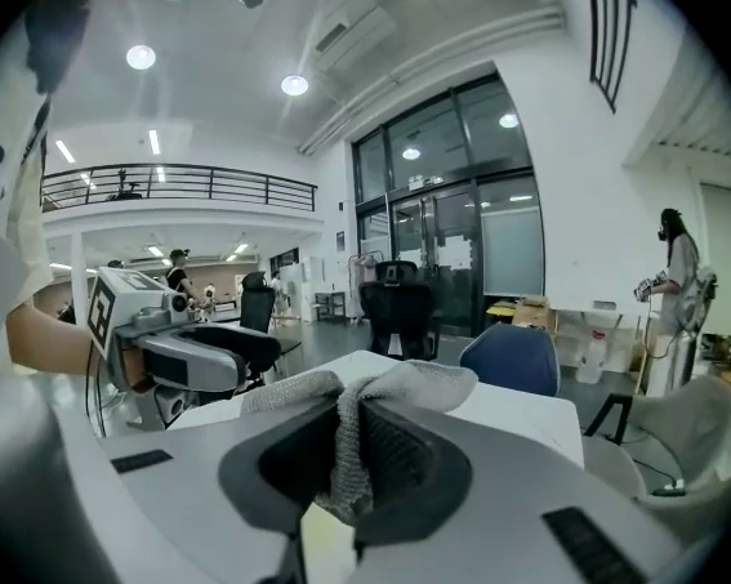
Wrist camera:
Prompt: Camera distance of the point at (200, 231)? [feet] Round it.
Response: 10 ft.

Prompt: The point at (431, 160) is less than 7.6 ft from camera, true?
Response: Nope.

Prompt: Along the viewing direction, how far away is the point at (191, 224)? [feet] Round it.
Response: 9 ft.

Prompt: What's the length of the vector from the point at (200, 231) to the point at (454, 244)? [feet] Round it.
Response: 16 ft.

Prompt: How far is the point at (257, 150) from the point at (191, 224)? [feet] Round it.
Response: 7 ft.

